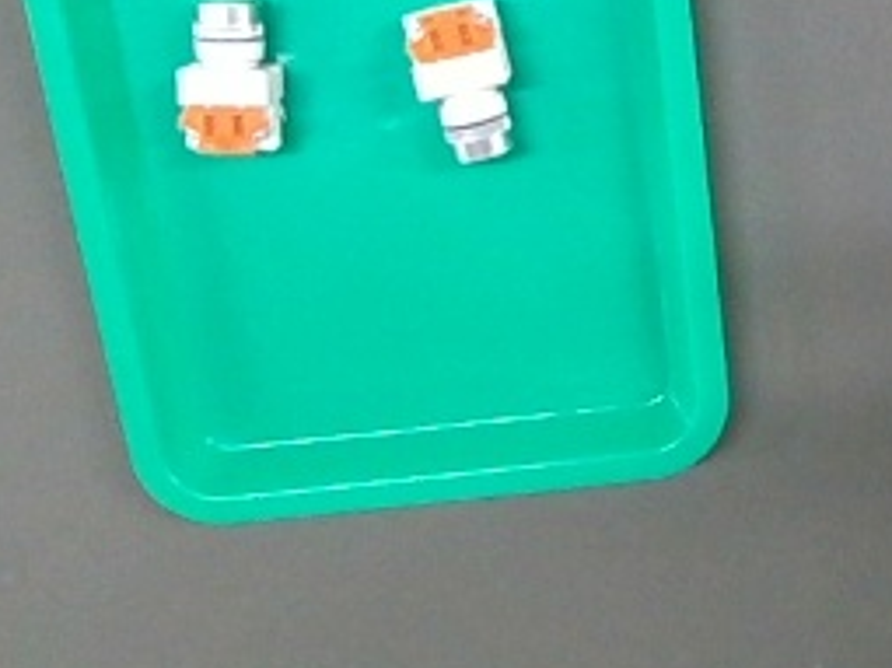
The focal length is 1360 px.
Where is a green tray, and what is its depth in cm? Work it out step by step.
Location: (351, 320)
Edges: (56, 142), (695, 63)
Size in pixels = √((695 - 56)² + (142 - 63)²) = 644 px
True size ≈ 26.4 cm
Distance from the camera = focal length · true size / size in pixels = 1360 · 26.4 / 644 = 55.8 cm
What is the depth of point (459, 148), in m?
0.557
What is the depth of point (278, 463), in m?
0.613
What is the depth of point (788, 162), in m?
0.585
